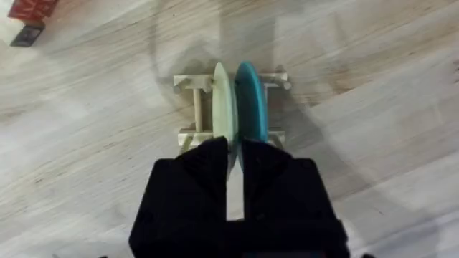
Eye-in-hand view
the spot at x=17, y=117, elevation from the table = 0.0 centimeters
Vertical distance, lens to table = 30.9 centimeters
